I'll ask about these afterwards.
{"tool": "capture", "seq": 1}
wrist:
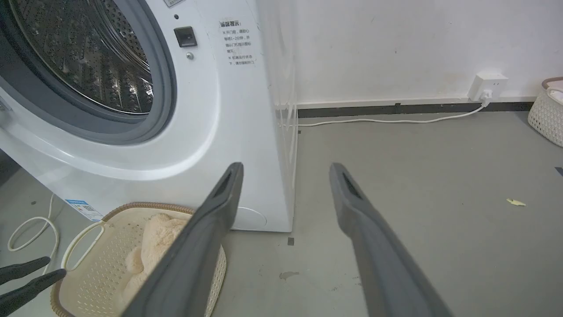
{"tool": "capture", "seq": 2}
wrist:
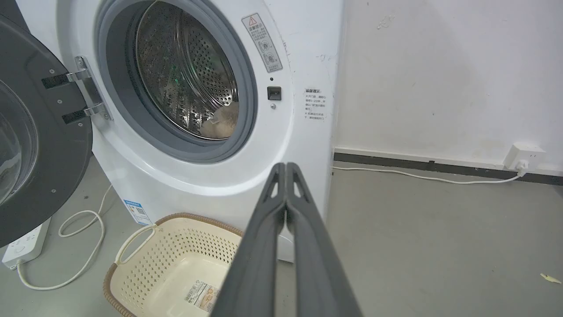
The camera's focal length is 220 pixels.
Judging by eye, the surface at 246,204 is 49 cm from the camera.
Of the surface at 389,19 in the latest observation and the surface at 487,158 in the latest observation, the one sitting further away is the surface at 487,158 in the latest observation.
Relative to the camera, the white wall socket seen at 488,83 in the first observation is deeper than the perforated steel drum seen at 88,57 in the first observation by 29 cm.
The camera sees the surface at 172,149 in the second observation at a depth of 49 cm.
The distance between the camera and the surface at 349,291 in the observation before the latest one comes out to 46 cm.
